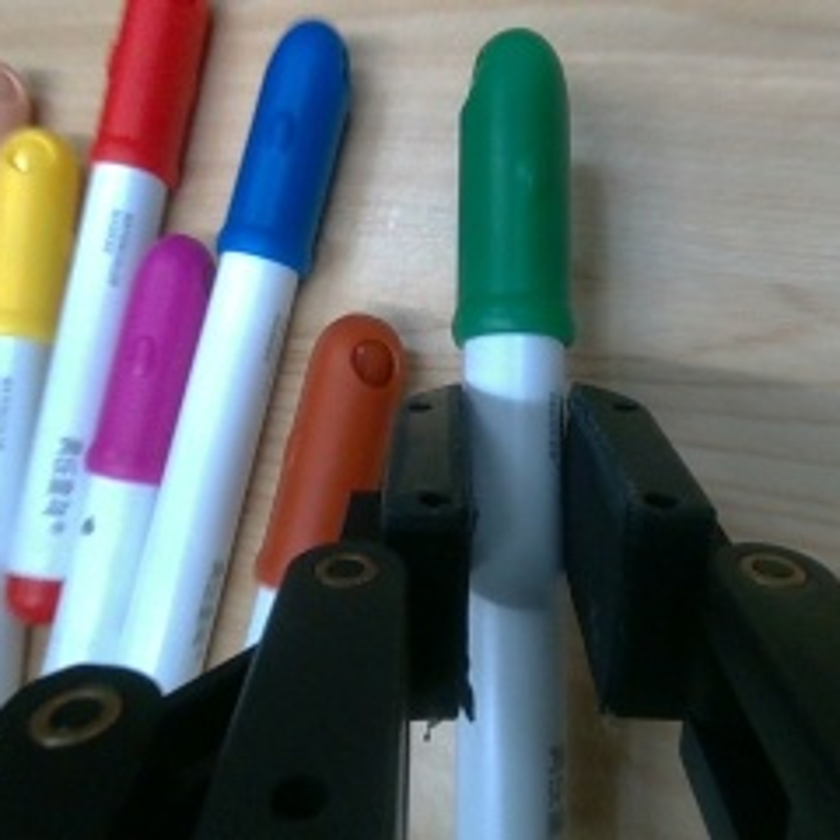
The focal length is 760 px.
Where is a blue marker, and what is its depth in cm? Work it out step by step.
Location: (267, 236)
Opposite edges: (202, 344), (273, 363)
Size in pixels = √((273 − 202)² + (363 − 344)²) = 73 px
Physical size ≈ 1.3 cm
Distance from the camera = focal length × physical size / size in pixels = 760 × 1.3 / 73 = 13.5 cm
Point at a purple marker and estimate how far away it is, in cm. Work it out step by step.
Location: (159, 327)
Opposite edges: (93, 448), (164, 466)
Size in pixels = √((164 − 93)² + (466 − 448)²) = 73 px
Physical size ≈ 1.4 cm
Distance from the camera = focal length × physical size / size in pixels = 760 × 1.4 / 73 = 14.6 cm
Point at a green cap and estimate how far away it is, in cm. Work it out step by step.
Location: (516, 113)
Opposite edges: (460, 185), (568, 185)
Size in pixels = 568 − 460 = 108 px
Physical size ≈ 1.4 cm
Distance from the camera = focal length × physical size / size in pixels = 760 × 1.4 / 108 = 9.9 cm
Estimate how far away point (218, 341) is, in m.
0.135
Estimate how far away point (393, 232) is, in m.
0.143
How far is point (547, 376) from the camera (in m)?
0.096
